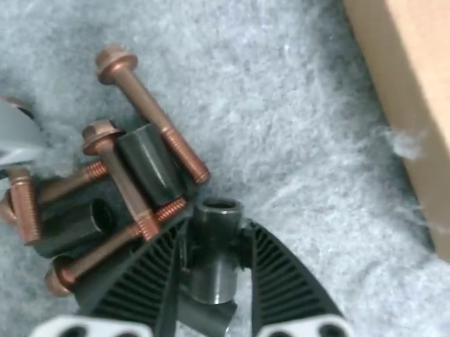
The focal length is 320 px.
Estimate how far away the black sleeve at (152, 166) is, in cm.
13.4
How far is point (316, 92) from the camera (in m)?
0.145
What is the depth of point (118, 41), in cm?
16.1
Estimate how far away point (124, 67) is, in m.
0.143
